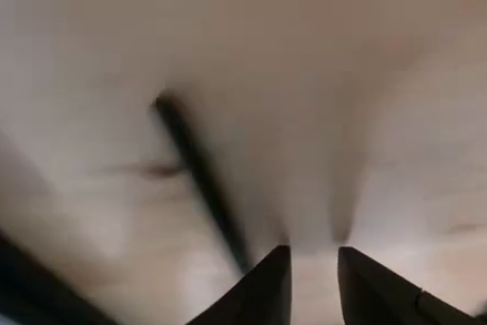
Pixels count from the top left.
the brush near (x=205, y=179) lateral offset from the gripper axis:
0.030 meters to the left
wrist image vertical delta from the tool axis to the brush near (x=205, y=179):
0.030 meters up
